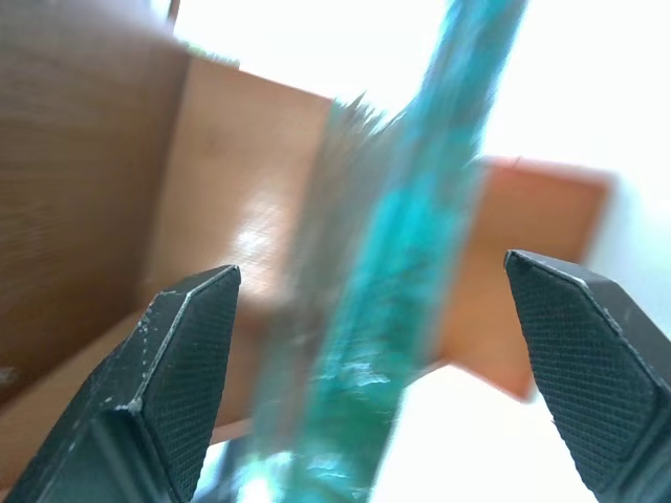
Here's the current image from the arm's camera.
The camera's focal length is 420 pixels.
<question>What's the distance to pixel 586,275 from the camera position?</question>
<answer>I'd say 3.3 in.</answer>
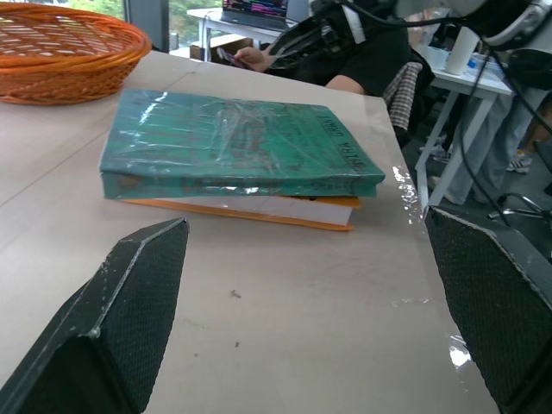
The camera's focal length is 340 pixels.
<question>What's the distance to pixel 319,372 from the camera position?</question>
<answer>I'd say 7.2 in.</answer>
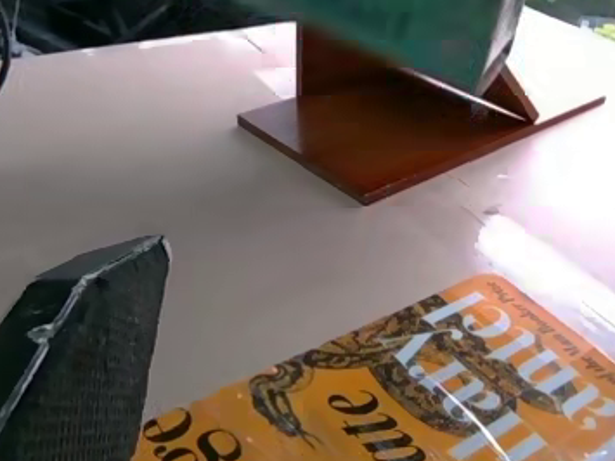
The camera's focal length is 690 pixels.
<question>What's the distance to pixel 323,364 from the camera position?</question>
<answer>I'd say 11.0 in.</answer>
